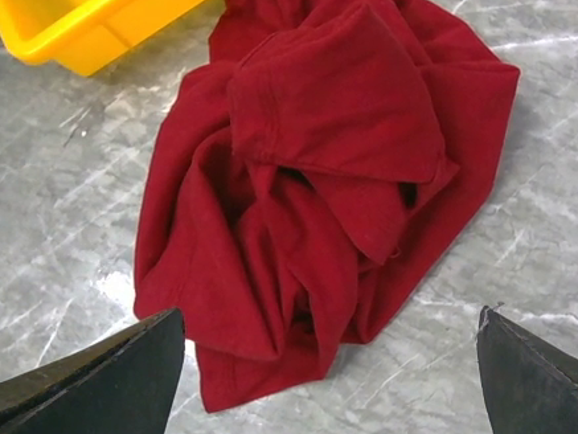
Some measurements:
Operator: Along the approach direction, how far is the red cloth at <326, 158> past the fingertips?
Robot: 5.1 inches
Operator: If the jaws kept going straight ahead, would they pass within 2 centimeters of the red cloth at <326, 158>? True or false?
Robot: False
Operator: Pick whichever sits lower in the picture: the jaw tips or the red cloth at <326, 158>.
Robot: The jaw tips
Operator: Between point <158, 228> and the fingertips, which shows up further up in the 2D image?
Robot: Point <158, 228>
